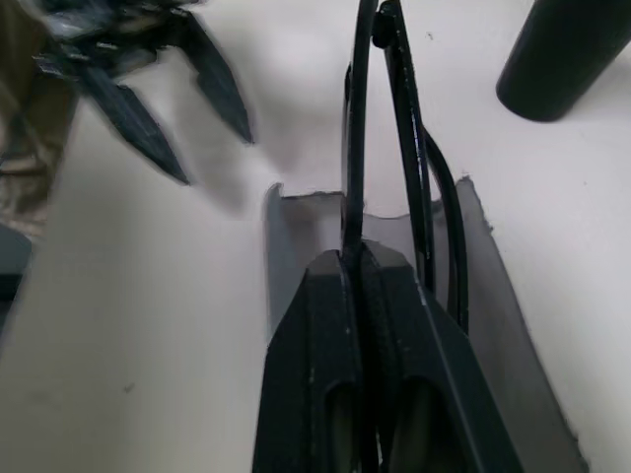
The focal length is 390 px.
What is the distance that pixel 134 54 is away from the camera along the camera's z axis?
0.196m

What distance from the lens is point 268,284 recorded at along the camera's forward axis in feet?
0.675

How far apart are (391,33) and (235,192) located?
14.8cm

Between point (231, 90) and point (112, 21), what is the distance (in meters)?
0.061

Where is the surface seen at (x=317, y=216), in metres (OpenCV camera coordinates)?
(0.004, -0.012, 0.230)

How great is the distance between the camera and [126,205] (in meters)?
0.226

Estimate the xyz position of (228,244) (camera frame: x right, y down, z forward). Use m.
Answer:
(-0.046, 0.005, 0.217)

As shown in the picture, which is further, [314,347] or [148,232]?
[148,232]

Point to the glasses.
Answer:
(394, 149)

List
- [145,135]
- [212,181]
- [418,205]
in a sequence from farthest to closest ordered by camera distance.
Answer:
[212,181] > [145,135] > [418,205]

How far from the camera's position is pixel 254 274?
0.686ft

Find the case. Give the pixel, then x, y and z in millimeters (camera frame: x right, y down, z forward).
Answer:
[301,232], at (-6, -2, 224)

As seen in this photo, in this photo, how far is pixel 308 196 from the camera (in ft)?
0.780

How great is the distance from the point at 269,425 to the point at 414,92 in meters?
0.090

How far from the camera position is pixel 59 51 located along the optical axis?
0.176m

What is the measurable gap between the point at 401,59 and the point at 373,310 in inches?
2.90

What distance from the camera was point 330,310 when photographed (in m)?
0.067

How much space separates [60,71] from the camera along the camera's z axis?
0.585 feet

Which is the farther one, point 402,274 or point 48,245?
point 48,245
